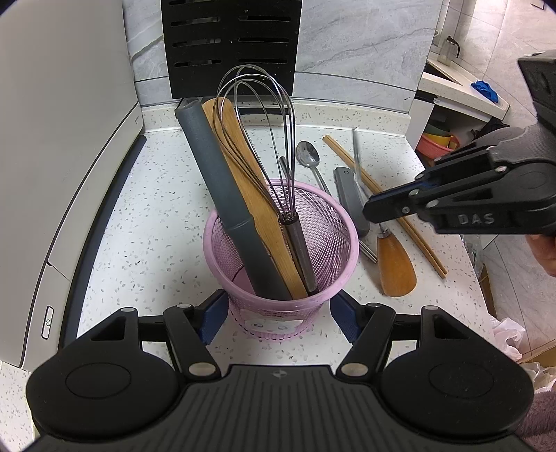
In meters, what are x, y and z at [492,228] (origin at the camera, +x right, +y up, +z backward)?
(0.103, 0.002, -0.094)

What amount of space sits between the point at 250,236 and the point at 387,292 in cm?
14.3

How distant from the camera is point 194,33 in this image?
0.223 metres

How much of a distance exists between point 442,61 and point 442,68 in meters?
0.203

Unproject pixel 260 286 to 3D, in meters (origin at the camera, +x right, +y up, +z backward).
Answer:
(-0.012, -0.035, -0.163)

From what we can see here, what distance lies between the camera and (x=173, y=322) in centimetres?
8.2

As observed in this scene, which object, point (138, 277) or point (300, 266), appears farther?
point (138, 277)

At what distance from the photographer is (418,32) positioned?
0.832 ft

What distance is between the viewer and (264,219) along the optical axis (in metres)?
0.167

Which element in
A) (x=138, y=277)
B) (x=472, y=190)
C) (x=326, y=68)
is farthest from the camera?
(x=326, y=68)

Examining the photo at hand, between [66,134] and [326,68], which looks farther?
[326,68]

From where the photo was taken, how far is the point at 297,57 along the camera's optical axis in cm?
30.4

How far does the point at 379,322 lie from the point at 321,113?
1.177ft

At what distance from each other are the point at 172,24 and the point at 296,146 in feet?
0.780

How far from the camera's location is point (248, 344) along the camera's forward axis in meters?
0.195

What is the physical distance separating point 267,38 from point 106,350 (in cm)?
31.6

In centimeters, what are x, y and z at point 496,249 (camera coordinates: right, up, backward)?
(106.0, -8.5, -93.5)

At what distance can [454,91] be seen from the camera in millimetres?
744

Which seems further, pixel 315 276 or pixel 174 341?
pixel 315 276

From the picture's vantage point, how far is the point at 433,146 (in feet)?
3.571

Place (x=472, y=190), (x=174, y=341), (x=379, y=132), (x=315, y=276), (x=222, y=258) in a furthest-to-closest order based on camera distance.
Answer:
1. (x=379, y=132)
2. (x=315, y=276)
3. (x=222, y=258)
4. (x=472, y=190)
5. (x=174, y=341)

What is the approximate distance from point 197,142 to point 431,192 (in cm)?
13.5

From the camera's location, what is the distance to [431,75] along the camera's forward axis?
2.488ft
